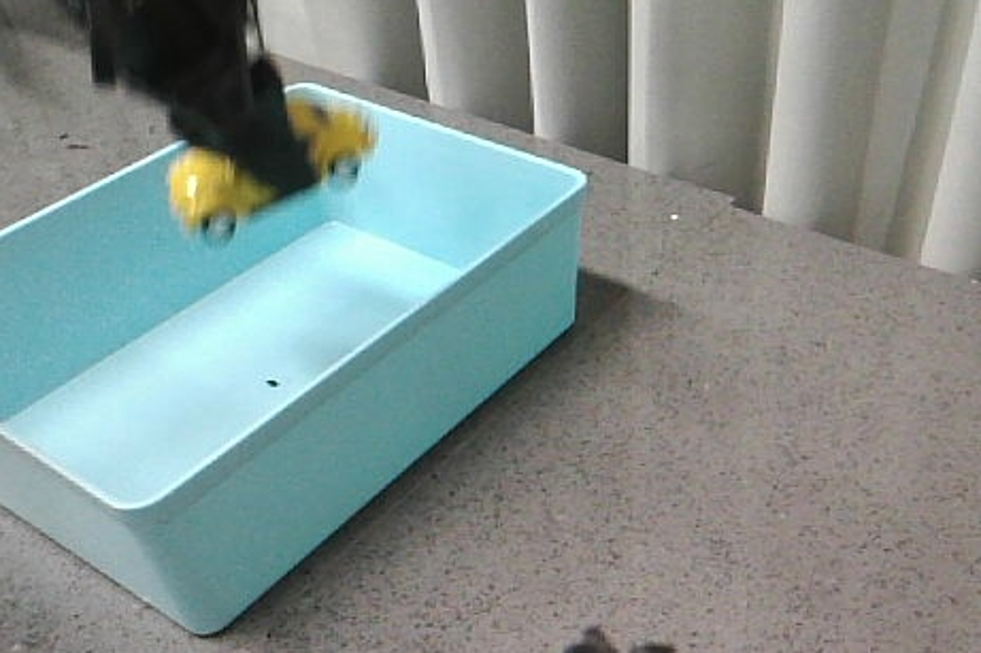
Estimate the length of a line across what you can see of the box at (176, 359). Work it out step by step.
Real span ≈ 32.2 cm
Edges: (6, 508), (444, 127)
Apparent span = √((444 − 6)² + (508 − 127)²) = 581 px
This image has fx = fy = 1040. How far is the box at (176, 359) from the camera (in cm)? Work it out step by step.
Depth = focal length × real span ÷ apparent span = 1040 × 32.2 ÷ 581 = 57.6 cm
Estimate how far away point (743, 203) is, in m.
0.79
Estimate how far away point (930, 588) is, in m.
0.51
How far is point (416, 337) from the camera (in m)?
0.52
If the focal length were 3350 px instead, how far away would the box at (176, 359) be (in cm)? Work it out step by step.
Depth = focal length × real span ÷ apparent span = 3350 × 32.2 ÷ 581 = 185.7 cm
